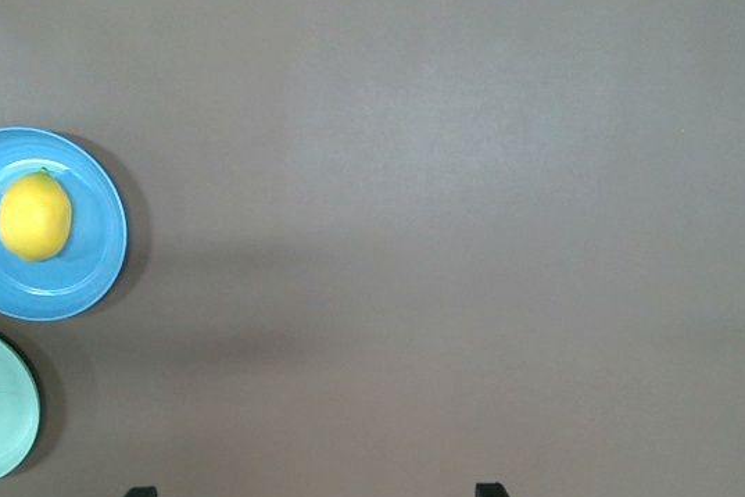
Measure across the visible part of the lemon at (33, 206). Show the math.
Actual span ~ 8.5 cm
Edges: (33, 174), (33, 261)
Span in the image = 261 - 174 = 87 px
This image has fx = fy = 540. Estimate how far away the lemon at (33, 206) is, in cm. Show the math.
Distance from the camera = focal length * actual span / span in the image = 540 * 8.5 / 87 = 52.8 cm
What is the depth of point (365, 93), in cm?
55.0
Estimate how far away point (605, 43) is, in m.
0.54
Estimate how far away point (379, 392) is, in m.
0.61
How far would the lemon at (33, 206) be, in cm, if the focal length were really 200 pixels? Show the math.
Distance from the camera = focal length * actual span / span in the image = 200 * 8.5 / 87 = 19.5 cm
